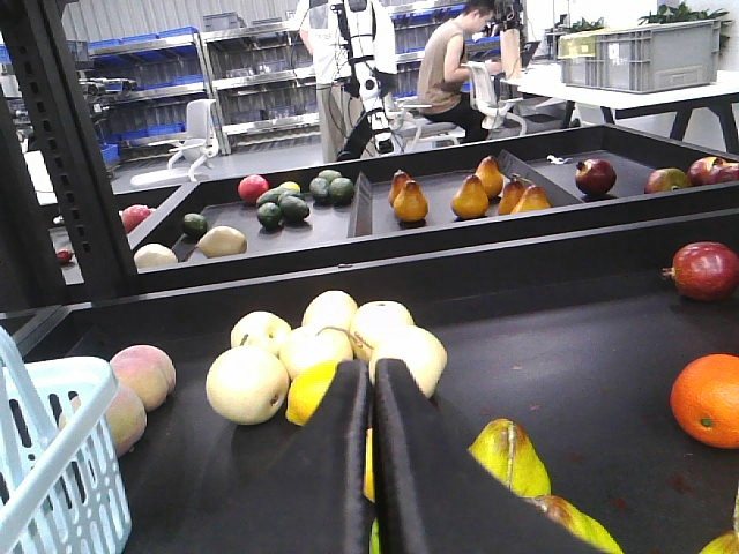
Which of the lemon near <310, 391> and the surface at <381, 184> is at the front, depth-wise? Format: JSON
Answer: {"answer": "lemon near <310, 391>"}
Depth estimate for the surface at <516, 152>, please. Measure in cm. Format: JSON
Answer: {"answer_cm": 162.2}
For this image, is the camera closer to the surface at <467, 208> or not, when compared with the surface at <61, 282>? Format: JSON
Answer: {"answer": false}
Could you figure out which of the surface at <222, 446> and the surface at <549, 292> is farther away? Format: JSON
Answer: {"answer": "surface at <549, 292>"}
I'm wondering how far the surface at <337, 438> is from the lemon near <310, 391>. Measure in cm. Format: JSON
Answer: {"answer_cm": 50.4}
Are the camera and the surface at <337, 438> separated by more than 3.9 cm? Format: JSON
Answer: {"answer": true}
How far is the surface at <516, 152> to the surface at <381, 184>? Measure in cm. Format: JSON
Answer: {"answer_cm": 39.5}
